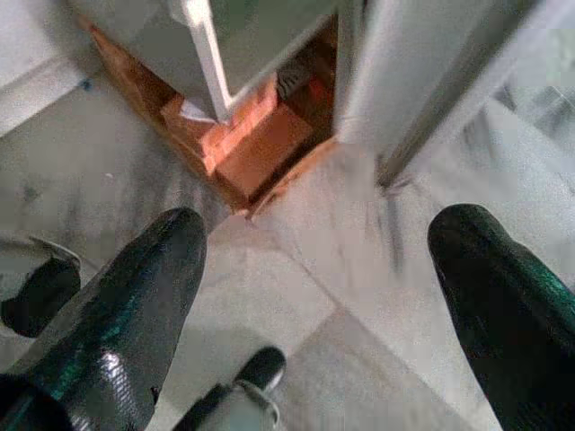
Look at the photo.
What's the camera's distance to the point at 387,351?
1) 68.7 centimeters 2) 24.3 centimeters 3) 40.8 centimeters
1
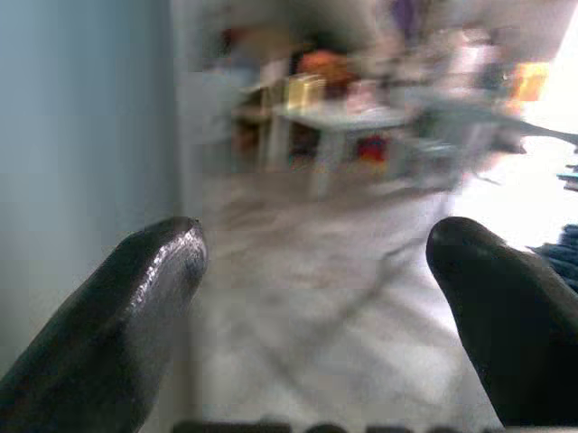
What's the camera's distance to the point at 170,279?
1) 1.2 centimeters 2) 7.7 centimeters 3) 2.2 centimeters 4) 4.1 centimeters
2
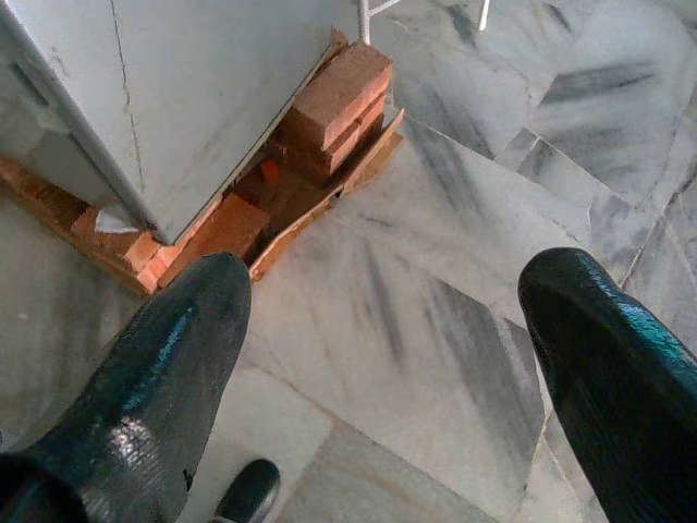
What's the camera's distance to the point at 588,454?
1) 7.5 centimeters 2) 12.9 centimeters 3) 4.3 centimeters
1
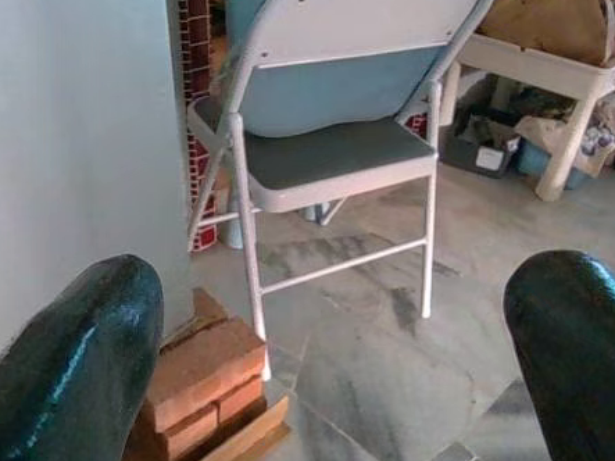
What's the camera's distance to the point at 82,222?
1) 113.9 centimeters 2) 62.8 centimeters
2
